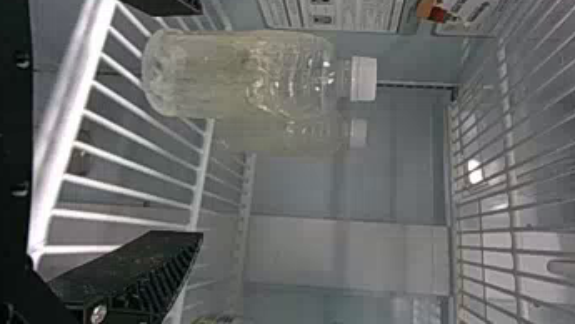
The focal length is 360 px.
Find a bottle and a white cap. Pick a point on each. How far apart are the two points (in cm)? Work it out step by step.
Bottle: at (222, 75), depth ≈ 23.6 cm
White cap: at (362, 87), depth ≈ 24.4 cm
Offset in the image plane ≈ 9.2 cm
Depth offset = 24.4 - 23.6 = 0.8 cm
Total distance = sqrt(offset in the image plane^2 + depth offset^2) = sqrt(9.2^2 + 0.8^2) = 9.2 cm
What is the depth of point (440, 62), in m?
0.44
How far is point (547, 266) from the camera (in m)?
0.45
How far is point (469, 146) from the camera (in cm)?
43.5
